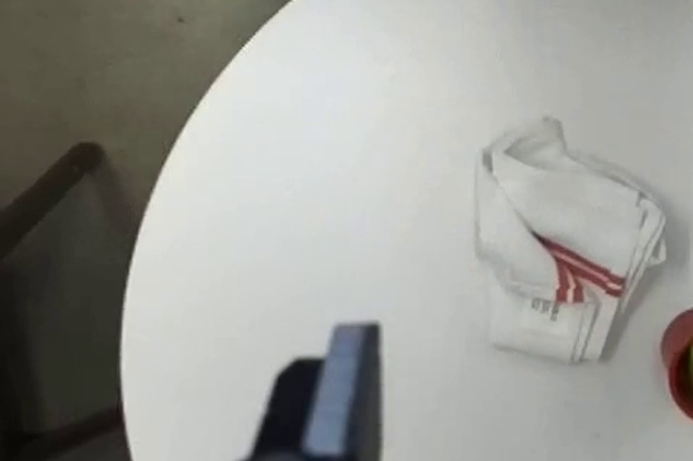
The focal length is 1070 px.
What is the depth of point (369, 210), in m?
0.945
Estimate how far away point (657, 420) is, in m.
0.972
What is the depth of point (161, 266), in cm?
97.0
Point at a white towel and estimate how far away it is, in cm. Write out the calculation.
Pixel: (572, 225)
Edge pixels: (570, 150), (570, 361)
Apparent span = 361 - 150 = 211 px
Actual span ~ 18.3 cm
Distance = focal length * actual span / apparent span = 1070 * 18.3 / 211 = 92.8 cm
